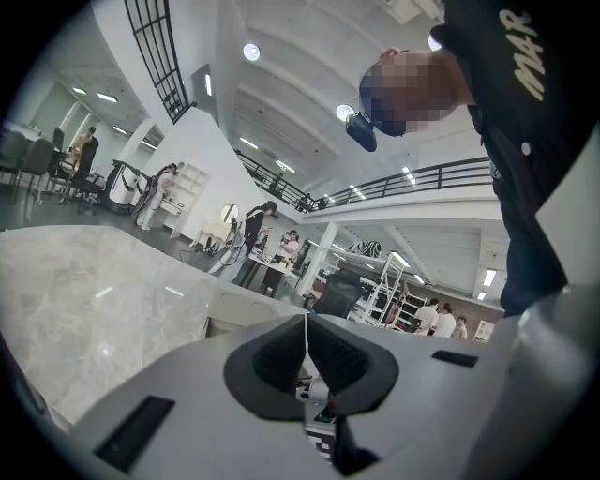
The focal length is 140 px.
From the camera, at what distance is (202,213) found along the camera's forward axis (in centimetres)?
327.9

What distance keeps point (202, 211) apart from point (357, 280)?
3.923 m

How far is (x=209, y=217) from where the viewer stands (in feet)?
11.154

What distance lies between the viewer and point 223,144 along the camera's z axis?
3188 millimetres

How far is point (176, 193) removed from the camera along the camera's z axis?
2.827 metres

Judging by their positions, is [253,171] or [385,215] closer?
[385,215]

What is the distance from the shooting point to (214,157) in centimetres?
313.8

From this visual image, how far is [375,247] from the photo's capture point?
258.0 centimetres

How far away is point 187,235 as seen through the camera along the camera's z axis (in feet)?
10.333

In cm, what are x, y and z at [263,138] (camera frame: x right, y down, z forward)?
(-196.1, -534.7, 614.6)

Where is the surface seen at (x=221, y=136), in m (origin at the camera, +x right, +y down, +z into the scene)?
(-2.267, -3.000, 3.114)

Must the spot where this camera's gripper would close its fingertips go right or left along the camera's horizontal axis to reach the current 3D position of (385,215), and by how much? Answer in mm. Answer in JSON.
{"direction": "right", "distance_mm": 1616}

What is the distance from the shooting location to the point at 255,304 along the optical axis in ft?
1.627

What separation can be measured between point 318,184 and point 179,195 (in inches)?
221.83

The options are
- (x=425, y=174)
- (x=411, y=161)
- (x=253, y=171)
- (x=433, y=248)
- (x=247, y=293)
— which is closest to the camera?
(x=247, y=293)

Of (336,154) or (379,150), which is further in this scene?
(336,154)

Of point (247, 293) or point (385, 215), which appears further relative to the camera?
point (385, 215)

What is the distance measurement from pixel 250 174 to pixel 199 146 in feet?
7.621

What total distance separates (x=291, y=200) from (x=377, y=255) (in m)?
4.493

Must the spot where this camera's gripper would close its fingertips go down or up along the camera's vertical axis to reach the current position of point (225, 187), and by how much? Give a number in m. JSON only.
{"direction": "up", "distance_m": 1.582}

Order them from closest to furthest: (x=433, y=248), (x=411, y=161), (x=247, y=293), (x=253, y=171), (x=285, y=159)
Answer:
(x=247, y=293)
(x=433, y=248)
(x=411, y=161)
(x=253, y=171)
(x=285, y=159)

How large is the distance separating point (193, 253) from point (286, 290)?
95.84 inches

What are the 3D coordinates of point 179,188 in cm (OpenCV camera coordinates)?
(-316.1, -139.0, 284.4)

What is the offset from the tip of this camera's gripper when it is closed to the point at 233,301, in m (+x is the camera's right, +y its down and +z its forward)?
(-0.243, 0.149, 0.329)

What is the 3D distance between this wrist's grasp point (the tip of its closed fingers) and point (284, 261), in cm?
210.2

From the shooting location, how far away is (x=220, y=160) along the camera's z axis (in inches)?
127.49

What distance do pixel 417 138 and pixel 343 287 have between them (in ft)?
15.529
